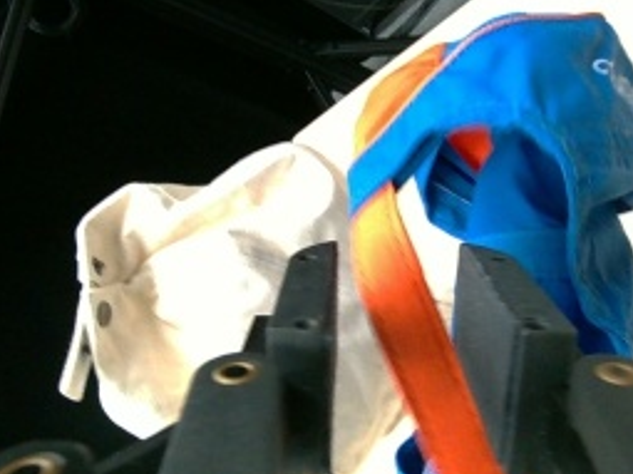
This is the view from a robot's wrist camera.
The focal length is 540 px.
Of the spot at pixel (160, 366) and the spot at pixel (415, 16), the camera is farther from the spot at pixel (415, 16).
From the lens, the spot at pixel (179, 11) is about 4.8 feet away.
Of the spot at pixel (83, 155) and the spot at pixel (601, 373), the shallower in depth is the spot at pixel (601, 373).
